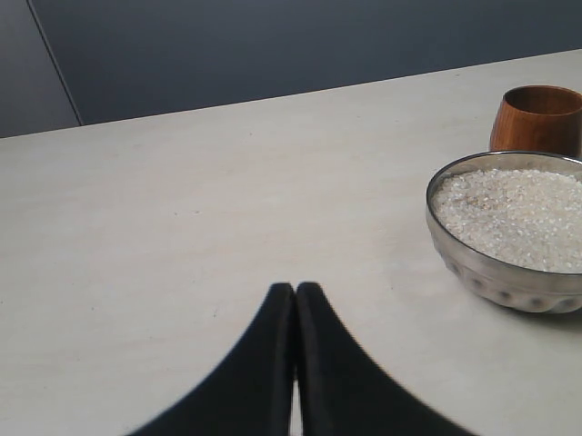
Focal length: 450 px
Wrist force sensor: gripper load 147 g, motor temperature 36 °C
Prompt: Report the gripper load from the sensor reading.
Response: The gripper load is 147 g.

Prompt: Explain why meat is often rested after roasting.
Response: Resting lets the juices settle, so less runs out when the meat is cut.

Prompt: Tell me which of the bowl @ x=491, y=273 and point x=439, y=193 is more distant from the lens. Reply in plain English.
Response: Of the bowl @ x=491, y=273 and point x=439, y=193, the one sitting further away is point x=439, y=193.

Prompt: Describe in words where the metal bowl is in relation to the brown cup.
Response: The metal bowl is on the table next to the brown cup, in front of it.

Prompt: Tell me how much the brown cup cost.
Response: Can't tell from the photo

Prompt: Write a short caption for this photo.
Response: Tabletop with objects at right

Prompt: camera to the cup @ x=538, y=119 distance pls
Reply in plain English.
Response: The cup @ x=538, y=119 lies at roughly 14.9 inches from the camera.

